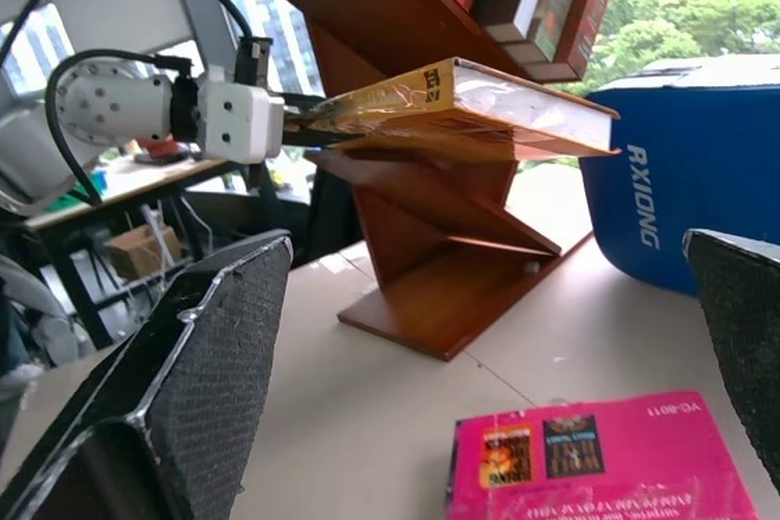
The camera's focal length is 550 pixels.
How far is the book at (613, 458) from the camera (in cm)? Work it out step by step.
Physical span ≈ 14.9 cm
Edges: (452, 458), (732, 458)
Span in pixels = 732 - 452 = 280 px
Depth = focal length · physical span / span in pixels = 550 · 14.9 / 280 = 29.3 cm
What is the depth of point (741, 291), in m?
0.082
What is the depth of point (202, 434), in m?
0.065
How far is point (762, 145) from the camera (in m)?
0.359
